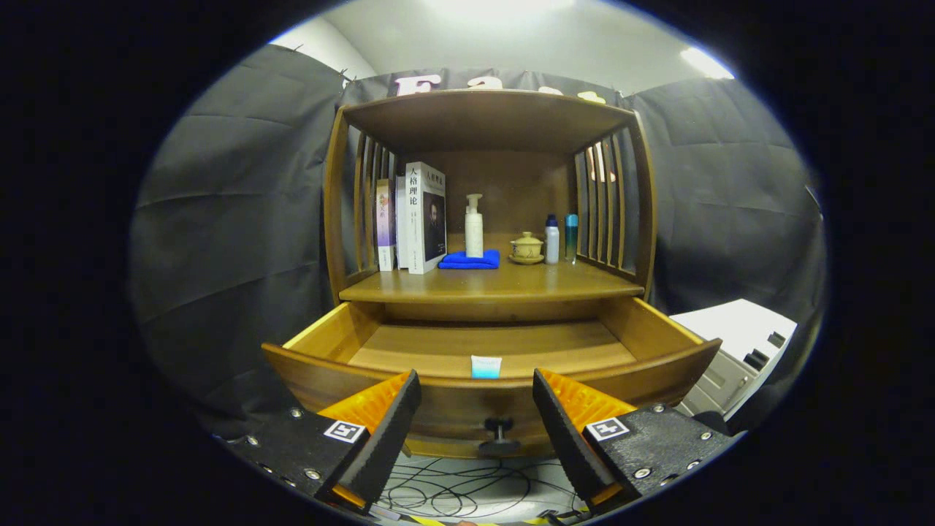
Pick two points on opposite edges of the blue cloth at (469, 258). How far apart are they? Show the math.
Physical size ~ 13.1 cm
Edges: (443, 258), (499, 258)
Apparent size = 499 - 443 = 56 px
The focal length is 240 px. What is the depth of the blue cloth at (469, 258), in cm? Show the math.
Depth = focal length * physical size / apparent size = 240 * 13.1 / 56 = 56.1 cm
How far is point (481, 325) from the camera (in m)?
0.48
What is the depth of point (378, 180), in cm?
47.8
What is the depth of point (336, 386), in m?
0.18
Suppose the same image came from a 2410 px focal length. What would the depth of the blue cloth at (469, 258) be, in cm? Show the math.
Depth = focal length * physical size / apparent size = 2410 * 13.1 / 56 = 563.8 cm
